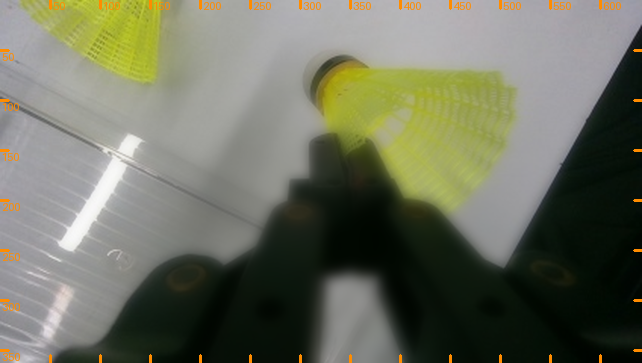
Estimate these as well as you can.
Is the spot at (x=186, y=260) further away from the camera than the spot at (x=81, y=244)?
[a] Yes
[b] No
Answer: b
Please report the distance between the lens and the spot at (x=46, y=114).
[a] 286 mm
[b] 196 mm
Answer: b
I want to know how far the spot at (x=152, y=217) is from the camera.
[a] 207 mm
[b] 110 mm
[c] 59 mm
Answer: a
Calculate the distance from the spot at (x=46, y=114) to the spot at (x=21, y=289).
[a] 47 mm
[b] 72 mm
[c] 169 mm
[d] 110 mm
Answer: d
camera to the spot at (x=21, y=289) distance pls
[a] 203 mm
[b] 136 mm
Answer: a
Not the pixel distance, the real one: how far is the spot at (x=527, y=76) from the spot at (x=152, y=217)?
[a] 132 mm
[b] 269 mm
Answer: b
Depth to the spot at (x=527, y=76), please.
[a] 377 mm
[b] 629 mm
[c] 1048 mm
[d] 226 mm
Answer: d
